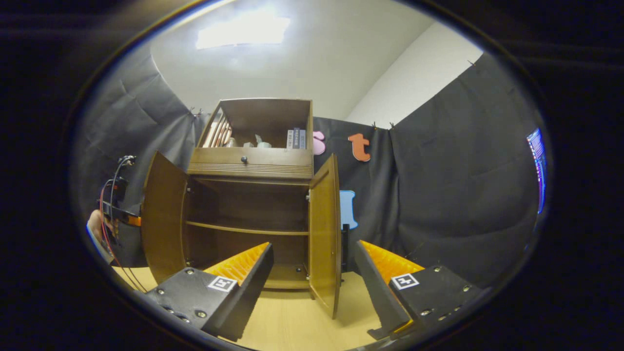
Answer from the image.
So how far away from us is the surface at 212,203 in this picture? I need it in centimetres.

69.7 centimetres

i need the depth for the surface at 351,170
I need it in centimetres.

117.0 centimetres

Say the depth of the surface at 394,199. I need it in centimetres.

110.4 centimetres

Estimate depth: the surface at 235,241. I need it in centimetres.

71.7 centimetres

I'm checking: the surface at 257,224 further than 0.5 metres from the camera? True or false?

True

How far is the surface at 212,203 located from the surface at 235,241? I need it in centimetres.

25.9 centimetres

